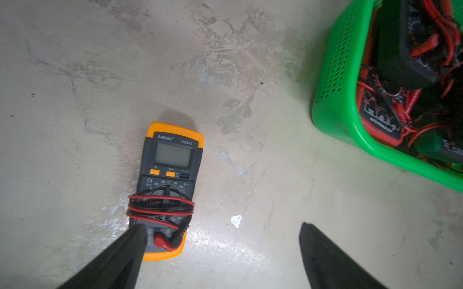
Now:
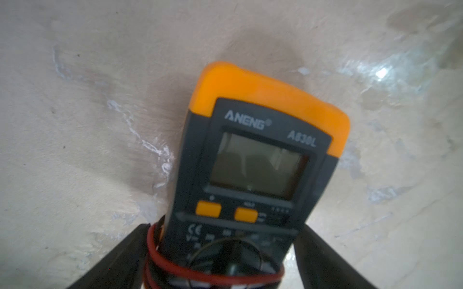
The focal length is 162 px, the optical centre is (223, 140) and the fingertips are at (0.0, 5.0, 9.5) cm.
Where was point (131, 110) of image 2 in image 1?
[121, 144]
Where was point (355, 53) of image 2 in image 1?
[214, 114]
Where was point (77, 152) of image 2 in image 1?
[86, 170]
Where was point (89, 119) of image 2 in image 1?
[97, 150]
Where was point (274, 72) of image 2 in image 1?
[186, 123]
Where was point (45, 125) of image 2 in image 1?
[70, 156]
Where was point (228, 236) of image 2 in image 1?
[164, 183]
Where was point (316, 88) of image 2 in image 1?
[203, 127]
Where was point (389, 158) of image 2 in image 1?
[240, 152]
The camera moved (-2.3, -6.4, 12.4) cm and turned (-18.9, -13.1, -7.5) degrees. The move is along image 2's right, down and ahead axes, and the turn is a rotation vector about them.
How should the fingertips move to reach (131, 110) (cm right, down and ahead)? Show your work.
Match in image 1: (121, 144)
Lens distortion: small
Without the rotation = (121, 144) rotated by (18.9, 13.1, 7.5) degrees = (167, 81)
Parallax in x = 167 - 131 = 36 px
Pixels from centre = 167 - 223 = -56 px
Depth = (focal length * move right - pixels from centre * move ahead) / parallax = (162 * (-2.3) - (-56) * 12.4) / 36 = (-372.6 - (-694.4)) / 36 = 321.8 / 36 = 8.9 cm
Right of the camera ~ -5.1 cm
Down from the camera ~ -1.5 cm
From the fingertips = (right, down, depth) - fingertips = (-5.1, -1.5, 8.9) - (0.0, 5.0, 9.5) = (-5.1, -6.5, -0.6) cm
Between the fingers? no
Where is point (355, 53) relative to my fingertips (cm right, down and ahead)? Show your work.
Match in image 1: (214, 114)
Lens distortion: small
Without the rotation = (214, 114) rotated by (18.9, 13.1, 7.5) degrees = (261, 54)
Parallax in x = 261 - 355 = -94 px
Pixels from centre = 261 - 223 = 38 px
Depth = (focal length * move right - pixels from centre * move ahead) / parallax = (162 * (-2.3) - 38 * 12.4) / (-94) = (-372.6 - 471.2) / (-94) = -843.8 / (-94) = 9.0 cm
Right of the camera ~ 7.3 cm
Down from the camera ~ -4.5 cm
From the fingertips = (right, down, depth) - fingertips = (7.3, -4.5, 9.0) - (0.0, 5.0, 9.5) = (7.3, -9.5, -0.5) cm
Between the fingers? no
